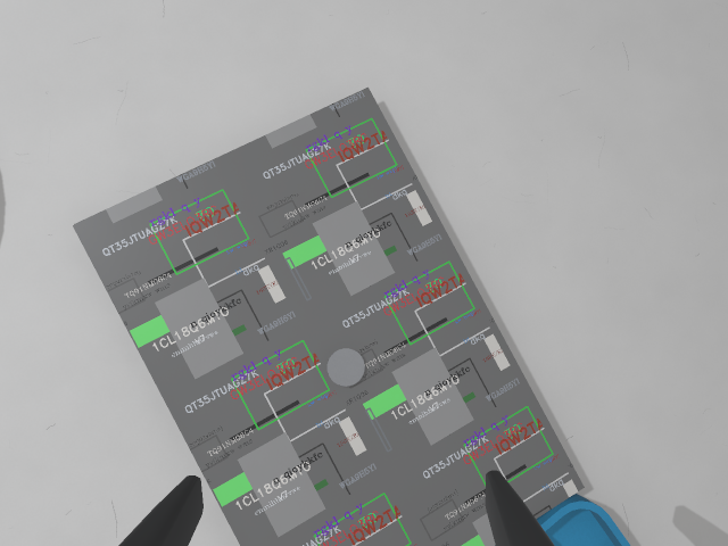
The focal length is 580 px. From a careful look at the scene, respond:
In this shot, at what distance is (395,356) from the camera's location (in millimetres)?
284

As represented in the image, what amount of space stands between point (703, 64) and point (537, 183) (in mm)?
128

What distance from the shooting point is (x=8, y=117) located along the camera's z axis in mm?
288

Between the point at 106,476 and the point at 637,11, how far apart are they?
376 millimetres

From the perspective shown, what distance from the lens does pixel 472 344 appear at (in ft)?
0.946

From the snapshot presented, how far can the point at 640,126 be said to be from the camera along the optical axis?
324 mm

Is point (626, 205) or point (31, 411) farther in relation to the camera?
point (626, 205)

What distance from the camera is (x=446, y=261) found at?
0.956 feet

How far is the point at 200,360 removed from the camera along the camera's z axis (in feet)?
0.898

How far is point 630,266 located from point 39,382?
306 millimetres

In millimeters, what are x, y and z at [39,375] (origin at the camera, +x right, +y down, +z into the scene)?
(-152, 48, 278)

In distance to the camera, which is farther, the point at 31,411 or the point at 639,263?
the point at 639,263

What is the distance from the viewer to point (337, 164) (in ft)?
0.952

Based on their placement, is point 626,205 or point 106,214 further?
point 626,205

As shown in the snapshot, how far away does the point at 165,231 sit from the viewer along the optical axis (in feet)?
0.912

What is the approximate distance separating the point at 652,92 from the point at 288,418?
26.9cm

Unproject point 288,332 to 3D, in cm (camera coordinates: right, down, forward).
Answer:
(-3.6, 2.9, 27.9)
